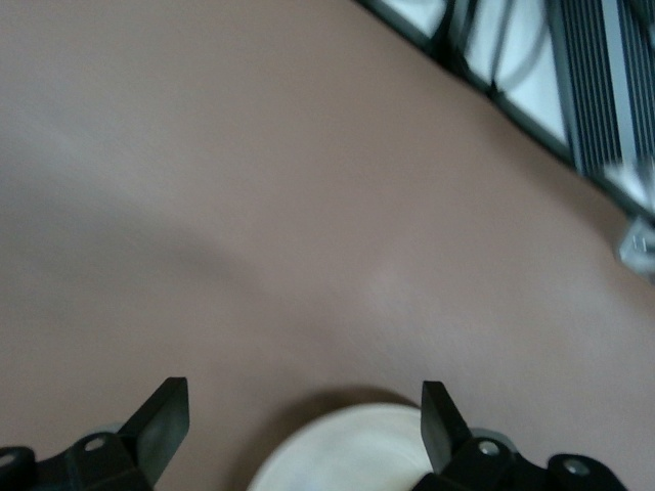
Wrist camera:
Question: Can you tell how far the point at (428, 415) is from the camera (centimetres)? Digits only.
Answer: 13.8

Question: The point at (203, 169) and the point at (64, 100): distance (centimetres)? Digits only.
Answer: 10.2

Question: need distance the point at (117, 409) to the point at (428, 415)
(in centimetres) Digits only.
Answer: 23.8

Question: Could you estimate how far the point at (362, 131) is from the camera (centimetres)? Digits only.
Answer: 31.2

